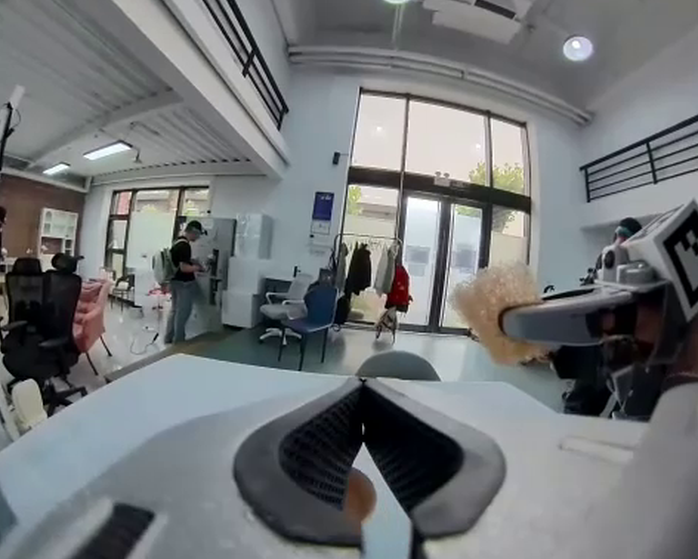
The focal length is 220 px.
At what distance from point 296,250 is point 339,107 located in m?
2.779

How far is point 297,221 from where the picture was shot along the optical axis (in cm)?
350.5

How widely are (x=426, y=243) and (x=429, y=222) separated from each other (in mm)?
379

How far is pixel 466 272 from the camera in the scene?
366.0 centimetres

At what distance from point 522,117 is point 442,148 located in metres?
2.217

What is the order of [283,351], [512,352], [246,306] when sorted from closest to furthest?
[512,352], [283,351], [246,306]

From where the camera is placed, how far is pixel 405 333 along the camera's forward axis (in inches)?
146.05

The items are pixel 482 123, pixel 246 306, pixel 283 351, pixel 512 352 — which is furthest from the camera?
pixel 482 123

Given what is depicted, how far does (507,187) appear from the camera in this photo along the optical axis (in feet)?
11.779

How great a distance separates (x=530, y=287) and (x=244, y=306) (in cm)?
339.2

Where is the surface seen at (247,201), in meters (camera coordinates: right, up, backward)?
(-1.757, 1.321, -3.539)

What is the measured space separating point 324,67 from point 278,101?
1.360m

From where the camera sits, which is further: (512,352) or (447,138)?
(447,138)

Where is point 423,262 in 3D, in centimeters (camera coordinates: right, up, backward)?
(129.7, 29.2, -372.7)

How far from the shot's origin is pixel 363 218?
3.723m

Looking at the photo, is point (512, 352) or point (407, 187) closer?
point (512, 352)

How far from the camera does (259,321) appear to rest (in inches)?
128.86

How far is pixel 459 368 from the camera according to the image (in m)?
2.417

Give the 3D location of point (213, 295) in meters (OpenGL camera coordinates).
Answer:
(-2.077, -0.254, -3.152)

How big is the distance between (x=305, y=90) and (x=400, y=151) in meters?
2.218

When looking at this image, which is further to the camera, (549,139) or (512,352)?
(549,139)

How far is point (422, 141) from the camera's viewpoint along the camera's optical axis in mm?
3646

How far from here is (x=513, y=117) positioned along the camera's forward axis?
11.221 feet
